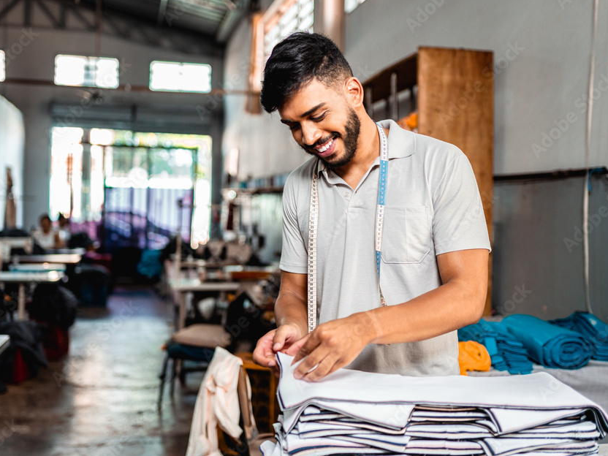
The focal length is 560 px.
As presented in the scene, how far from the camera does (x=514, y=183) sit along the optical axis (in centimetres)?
331

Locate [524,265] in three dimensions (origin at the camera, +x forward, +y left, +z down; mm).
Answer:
(3229, -1248, 213)

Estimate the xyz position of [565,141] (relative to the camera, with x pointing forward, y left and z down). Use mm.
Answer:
(2909, -1331, -442)

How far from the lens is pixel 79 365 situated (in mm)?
5541

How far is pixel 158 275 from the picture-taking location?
12389 mm

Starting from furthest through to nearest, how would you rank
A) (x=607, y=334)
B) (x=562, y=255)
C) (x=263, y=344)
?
(x=562, y=255) → (x=607, y=334) → (x=263, y=344)

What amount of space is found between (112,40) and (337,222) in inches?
520

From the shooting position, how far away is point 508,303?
3386 mm

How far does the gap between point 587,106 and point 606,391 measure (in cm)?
132

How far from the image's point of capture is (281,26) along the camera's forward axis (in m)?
8.77

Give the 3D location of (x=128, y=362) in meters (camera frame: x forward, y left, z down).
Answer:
(5.68, 1.80, 1.38)

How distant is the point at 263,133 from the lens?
9.66 metres

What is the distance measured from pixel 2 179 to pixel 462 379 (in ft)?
37.5

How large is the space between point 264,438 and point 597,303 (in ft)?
5.59

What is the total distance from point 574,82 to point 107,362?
4883 millimetres

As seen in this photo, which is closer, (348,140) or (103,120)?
(348,140)

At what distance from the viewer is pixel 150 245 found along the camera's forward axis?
43.1 ft

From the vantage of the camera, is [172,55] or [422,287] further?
[172,55]

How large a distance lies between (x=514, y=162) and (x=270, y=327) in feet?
6.32

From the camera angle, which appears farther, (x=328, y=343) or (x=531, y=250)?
(x=531, y=250)

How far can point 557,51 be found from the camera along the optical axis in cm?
296

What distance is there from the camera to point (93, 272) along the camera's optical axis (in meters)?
9.08

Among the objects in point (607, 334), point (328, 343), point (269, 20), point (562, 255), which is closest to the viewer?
point (328, 343)
